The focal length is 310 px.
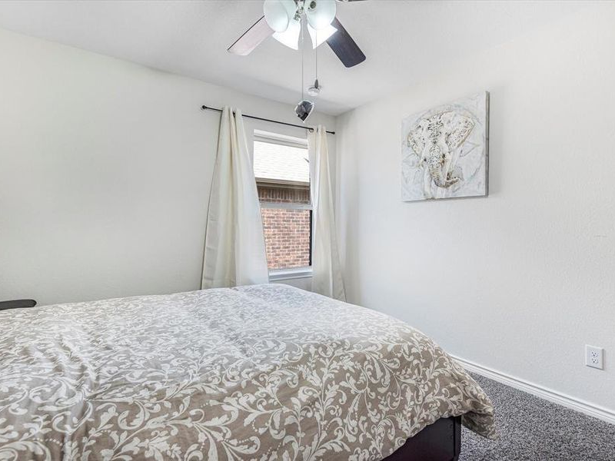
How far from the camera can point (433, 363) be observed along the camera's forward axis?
46.7 inches

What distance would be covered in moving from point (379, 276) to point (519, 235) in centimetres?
126

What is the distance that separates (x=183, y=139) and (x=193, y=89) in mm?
438

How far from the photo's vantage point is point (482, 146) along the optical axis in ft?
7.19

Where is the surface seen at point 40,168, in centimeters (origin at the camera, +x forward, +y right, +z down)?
(204, -175, -40)

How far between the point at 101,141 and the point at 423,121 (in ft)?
8.10

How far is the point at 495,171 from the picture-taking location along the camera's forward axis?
2180mm

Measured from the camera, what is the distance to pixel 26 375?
82 cm

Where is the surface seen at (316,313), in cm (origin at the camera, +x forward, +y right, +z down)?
(142, 4, 38)

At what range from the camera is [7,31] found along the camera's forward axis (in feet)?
6.46

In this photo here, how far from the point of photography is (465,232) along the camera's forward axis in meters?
2.34

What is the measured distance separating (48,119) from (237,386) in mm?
2277

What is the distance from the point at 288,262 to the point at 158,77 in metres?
2.01

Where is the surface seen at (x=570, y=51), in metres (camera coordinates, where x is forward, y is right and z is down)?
(1.85, 1.54, -1.05)

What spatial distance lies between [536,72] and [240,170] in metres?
2.22

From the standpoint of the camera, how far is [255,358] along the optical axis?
3.22ft

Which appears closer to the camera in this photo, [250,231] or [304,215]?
[250,231]

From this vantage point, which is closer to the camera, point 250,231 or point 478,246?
point 478,246

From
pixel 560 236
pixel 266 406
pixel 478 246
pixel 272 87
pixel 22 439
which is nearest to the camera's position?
pixel 22 439

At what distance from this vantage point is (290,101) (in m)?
3.06

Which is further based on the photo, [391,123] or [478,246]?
[391,123]

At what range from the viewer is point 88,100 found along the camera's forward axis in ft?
7.23

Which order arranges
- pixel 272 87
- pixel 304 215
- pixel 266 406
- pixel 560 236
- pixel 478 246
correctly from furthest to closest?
pixel 304 215
pixel 272 87
pixel 478 246
pixel 560 236
pixel 266 406
